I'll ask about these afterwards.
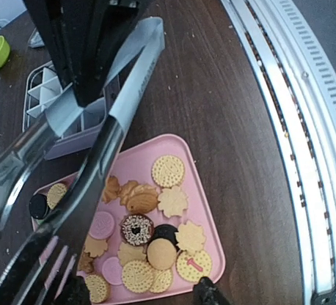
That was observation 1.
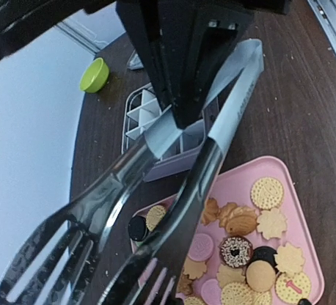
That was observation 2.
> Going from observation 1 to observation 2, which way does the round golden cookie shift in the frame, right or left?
right
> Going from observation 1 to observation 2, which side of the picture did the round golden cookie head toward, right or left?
right
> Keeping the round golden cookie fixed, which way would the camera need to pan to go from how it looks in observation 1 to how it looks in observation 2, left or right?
left
